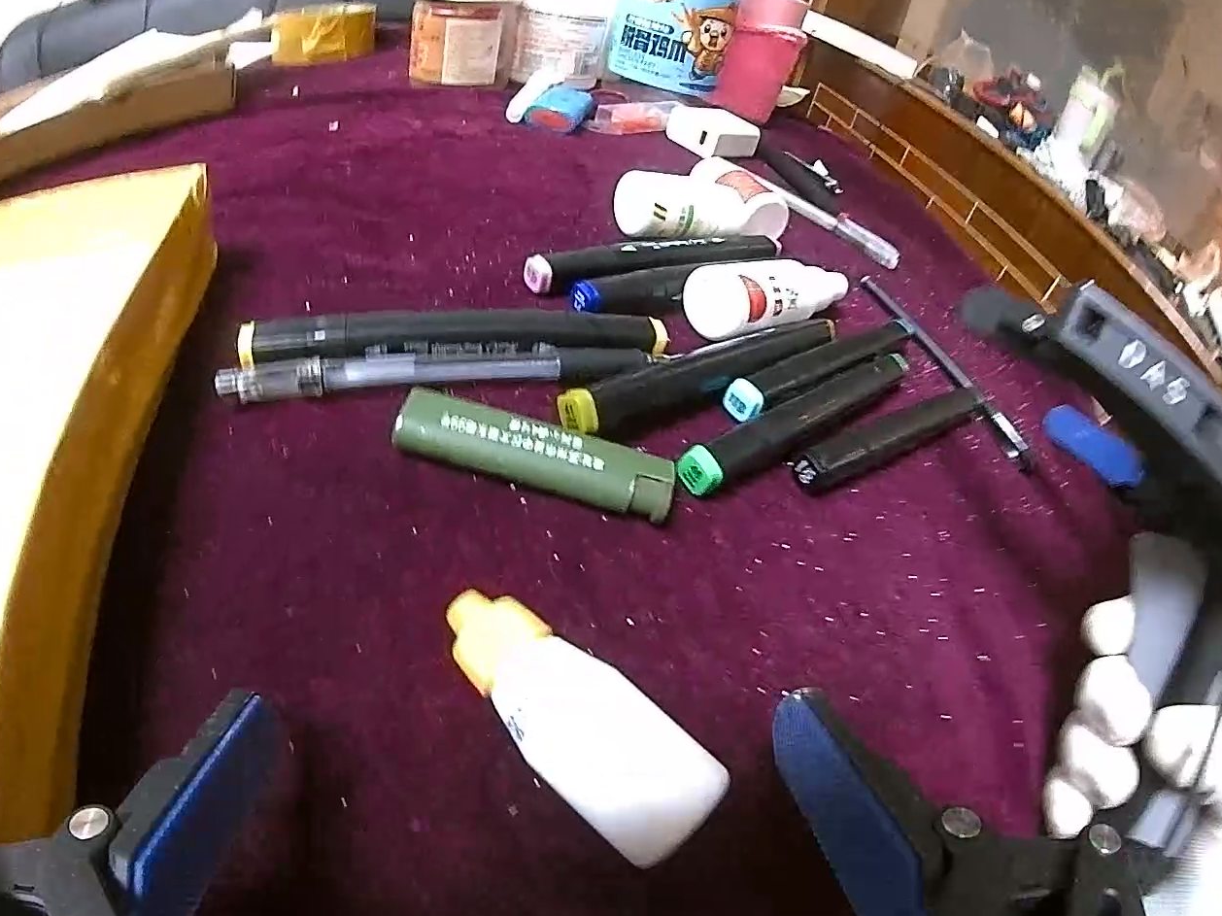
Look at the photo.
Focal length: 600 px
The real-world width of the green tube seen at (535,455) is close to 20 mm.
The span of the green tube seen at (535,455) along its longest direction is 79 mm.
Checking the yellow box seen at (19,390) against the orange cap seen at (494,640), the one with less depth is the orange cap.
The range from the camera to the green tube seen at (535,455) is 162 mm.
